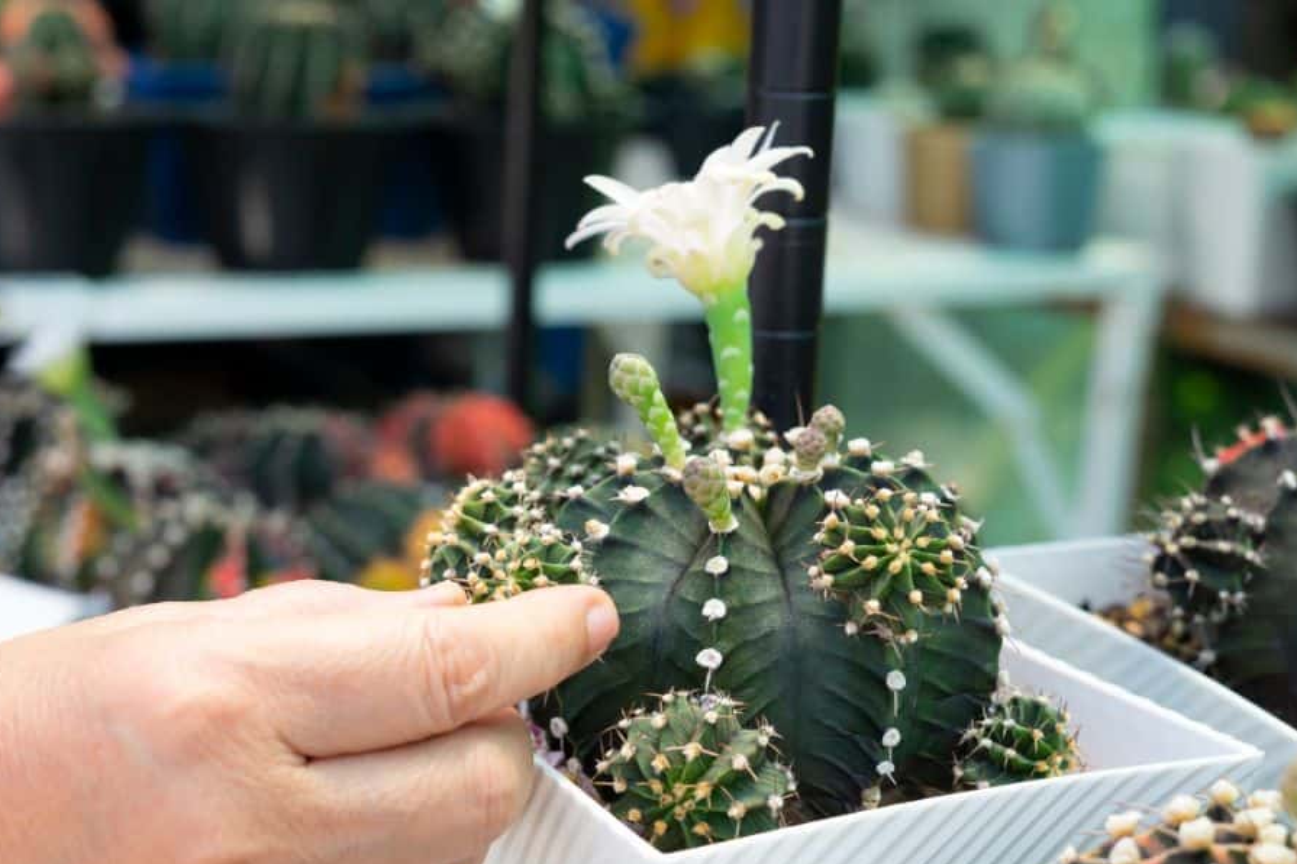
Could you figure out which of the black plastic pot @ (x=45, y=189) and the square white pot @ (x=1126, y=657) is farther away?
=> black plastic pot
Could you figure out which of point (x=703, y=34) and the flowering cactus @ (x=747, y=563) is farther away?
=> point (x=703, y=34)
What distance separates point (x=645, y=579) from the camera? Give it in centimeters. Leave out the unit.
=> 60.9
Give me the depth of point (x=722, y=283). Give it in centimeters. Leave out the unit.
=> 63.1
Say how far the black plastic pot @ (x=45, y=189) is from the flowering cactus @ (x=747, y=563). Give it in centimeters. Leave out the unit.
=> 118.0
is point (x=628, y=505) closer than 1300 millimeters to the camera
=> yes
